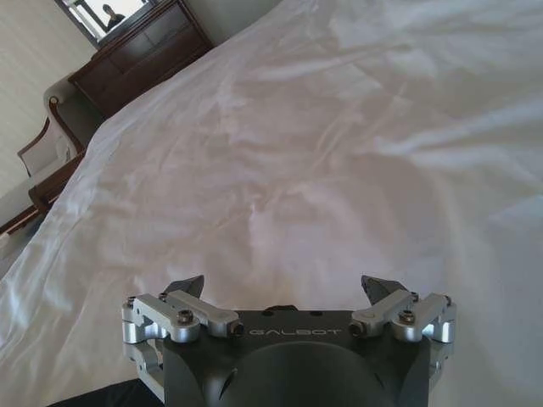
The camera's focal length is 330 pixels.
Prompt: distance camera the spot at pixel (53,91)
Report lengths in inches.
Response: Approximately 102.7 inches

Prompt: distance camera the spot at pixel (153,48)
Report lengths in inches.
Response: Approximately 107.7 inches

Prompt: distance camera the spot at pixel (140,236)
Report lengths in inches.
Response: Approximately 21.1 inches

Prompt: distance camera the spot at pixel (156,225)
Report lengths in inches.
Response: Approximately 21.1 inches

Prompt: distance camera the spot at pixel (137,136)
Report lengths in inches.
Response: Approximately 39.1 inches

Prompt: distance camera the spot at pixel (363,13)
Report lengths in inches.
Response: Approximately 25.8 inches

